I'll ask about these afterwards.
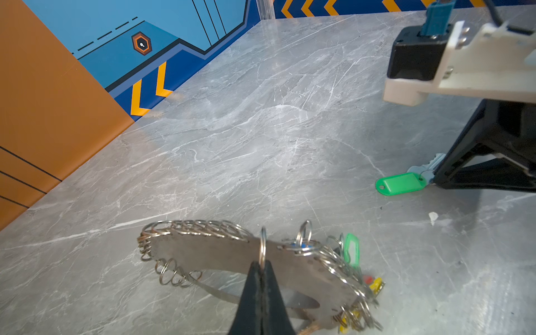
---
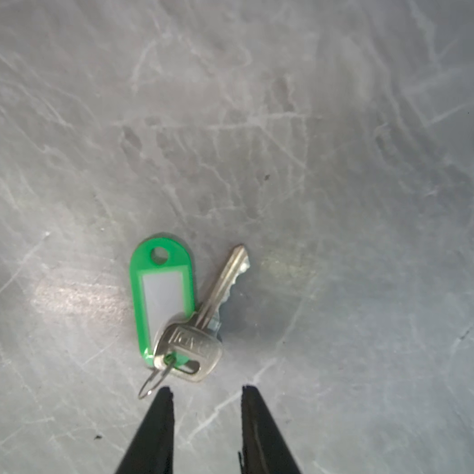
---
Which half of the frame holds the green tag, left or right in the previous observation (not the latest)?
right
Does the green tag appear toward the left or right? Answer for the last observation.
left
